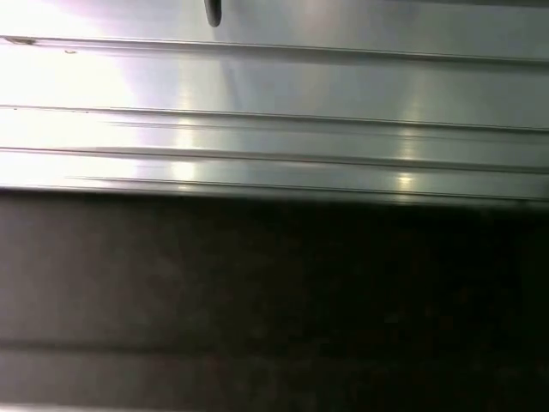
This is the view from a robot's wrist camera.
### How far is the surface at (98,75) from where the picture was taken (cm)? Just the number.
20.2

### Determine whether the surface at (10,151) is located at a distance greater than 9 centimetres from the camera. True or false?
true

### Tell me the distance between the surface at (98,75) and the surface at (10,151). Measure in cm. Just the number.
7.7

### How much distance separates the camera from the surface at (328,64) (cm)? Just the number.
20.1

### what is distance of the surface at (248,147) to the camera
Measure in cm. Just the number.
21.3

